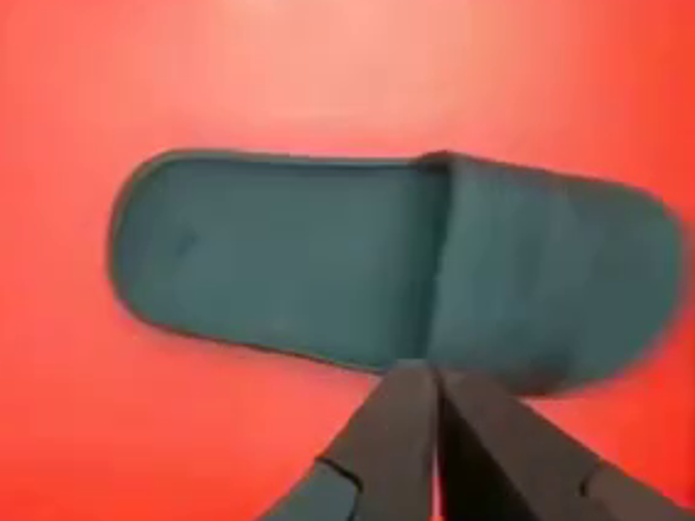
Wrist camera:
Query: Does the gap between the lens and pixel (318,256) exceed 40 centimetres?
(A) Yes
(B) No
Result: (B) No
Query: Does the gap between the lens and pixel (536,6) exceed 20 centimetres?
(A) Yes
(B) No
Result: (A) Yes
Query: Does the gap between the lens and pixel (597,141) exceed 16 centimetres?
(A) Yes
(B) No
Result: (A) Yes
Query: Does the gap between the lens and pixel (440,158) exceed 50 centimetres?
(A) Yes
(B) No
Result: (B) No
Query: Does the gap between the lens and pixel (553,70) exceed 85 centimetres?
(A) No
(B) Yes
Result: (A) No
